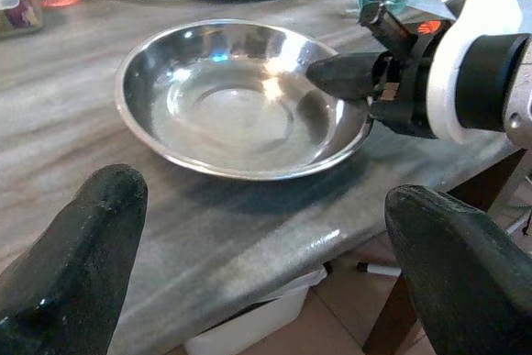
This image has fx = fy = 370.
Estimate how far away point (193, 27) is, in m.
0.294
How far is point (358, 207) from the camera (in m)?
0.232
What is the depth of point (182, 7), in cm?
52.1
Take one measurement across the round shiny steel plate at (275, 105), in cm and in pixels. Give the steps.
True size ≈ 16.6 cm
Opposite edges: (116, 79), (370, 121)
Size in pixels = sqrt((370 - 116)^2 + (121 - 79)^2) = 257 px
